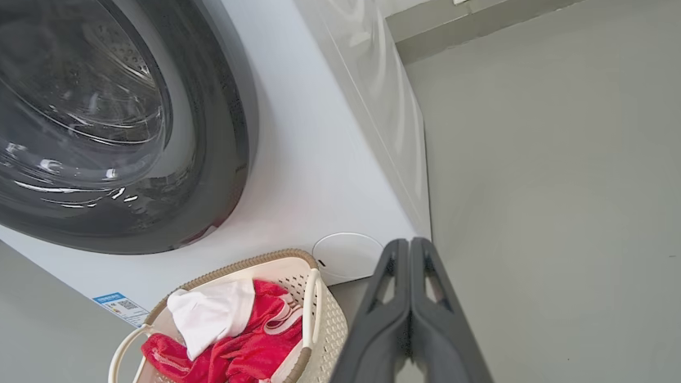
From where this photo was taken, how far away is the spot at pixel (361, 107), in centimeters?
49.7 cm
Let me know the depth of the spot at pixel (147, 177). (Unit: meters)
0.535 m
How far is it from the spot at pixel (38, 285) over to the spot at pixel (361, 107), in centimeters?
128.3 cm
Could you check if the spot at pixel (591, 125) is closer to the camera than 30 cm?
No
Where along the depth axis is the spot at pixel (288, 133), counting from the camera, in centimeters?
48.5 cm
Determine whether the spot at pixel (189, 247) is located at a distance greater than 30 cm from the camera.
Yes
